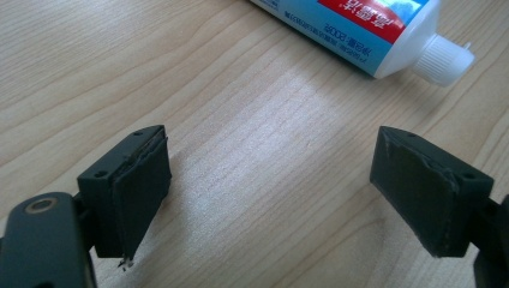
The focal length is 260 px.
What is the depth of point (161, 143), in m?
0.086
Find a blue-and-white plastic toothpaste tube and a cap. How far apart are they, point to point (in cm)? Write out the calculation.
Blue-and-white plastic toothpaste tube: at (377, 33), depth ≈ 10.6 cm
Cap: at (442, 64), depth ≈ 10.7 cm
Offset across the image ≈ 3.0 cm
Depth offset = 10.7 − 10.6 = 0.1 cm
Distance = √(offset across the image² + depth offset²) = √(3.0² + 0.1²) = 3.0 cm
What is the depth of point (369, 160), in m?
0.113
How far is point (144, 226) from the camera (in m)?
0.077
